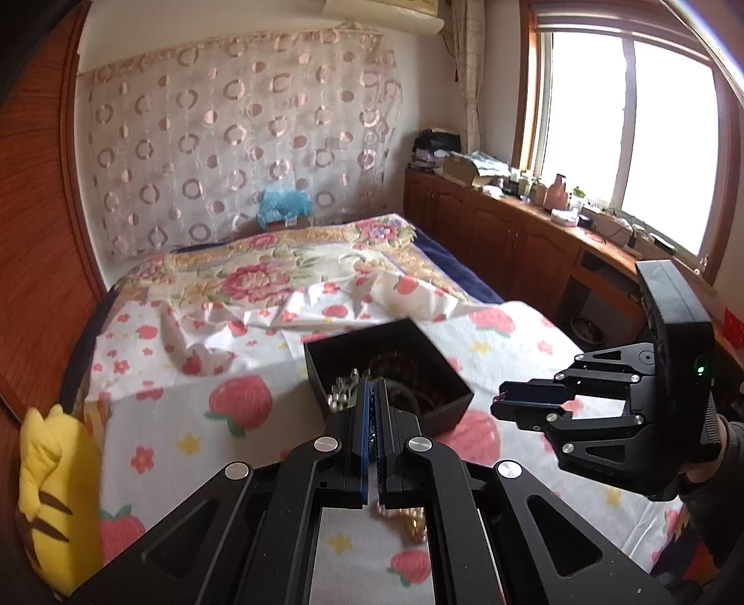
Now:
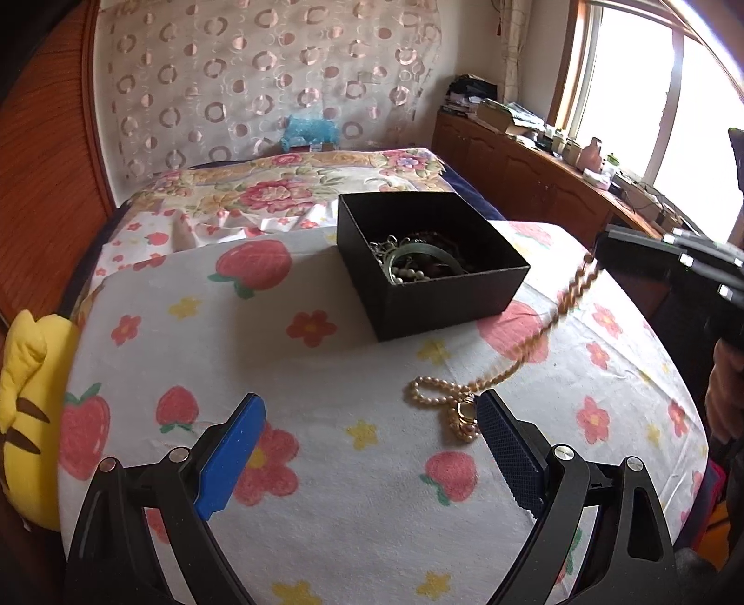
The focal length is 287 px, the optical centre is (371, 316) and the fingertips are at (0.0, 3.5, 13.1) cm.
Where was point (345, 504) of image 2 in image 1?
[333, 589]
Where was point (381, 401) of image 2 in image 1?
[354, 519]
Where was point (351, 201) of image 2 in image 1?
[312, 349]
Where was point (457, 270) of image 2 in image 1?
[411, 399]
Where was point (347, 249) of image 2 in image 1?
[316, 386]
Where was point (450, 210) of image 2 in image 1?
[405, 334]
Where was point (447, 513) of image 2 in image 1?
[409, 591]
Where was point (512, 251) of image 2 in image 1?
[457, 377]
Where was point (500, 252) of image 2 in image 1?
[448, 377]
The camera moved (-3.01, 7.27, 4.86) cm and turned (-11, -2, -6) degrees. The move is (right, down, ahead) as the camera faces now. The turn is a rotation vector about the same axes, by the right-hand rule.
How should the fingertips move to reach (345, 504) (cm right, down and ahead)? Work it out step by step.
In image 1: (333, 589)
Lens distortion: too large to triangulate
Depth ≈ 13.4 cm
Right of the camera ≈ -1.4 cm
Down from the camera ≈ 10.4 cm
From the fingertips = (right, down, depth) - fingertips = (-1.4, 10.4, 13.4) - (0.0, 3.5, 13.1) = (-1.4, 6.9, 0.3) cm
If I closed now, would that point be between the fingertips? no
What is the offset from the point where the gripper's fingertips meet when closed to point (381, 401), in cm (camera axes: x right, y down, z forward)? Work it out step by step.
In image 1: (354, 519)
Lens distortion: too large to triangulate
Depth ≈ 17.9 cm
Right of the camera = (x - centre x) × depth / focal length = (381 - 371) × 17.9 / 287 = 0.6 cm
Down from the camera = (y - centre y) × depth / focal length = (401 - 316) × 17.9 / 287 = 5.3 cm
From the fingertips = (right, down, depth) - fingertips = (0.6, 5.3, 17.9) - (0.0, 3.5, 13.1) = (0.6, 1.8, 4.8) cm
If I closed now, would that point be between the fingertips? no
